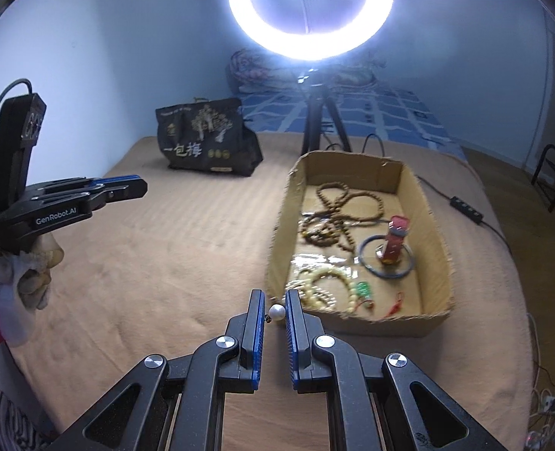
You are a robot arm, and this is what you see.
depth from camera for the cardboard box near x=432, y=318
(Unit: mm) 148 millimeters.
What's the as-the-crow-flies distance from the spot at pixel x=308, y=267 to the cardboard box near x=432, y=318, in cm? 14.8 centimeters.
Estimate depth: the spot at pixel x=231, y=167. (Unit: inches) 17.0 inches.
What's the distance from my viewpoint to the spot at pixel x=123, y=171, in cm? 54.0 centimeters.
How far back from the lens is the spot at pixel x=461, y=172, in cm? 41.2 centimeters.
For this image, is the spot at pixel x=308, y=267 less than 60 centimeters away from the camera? Yep.
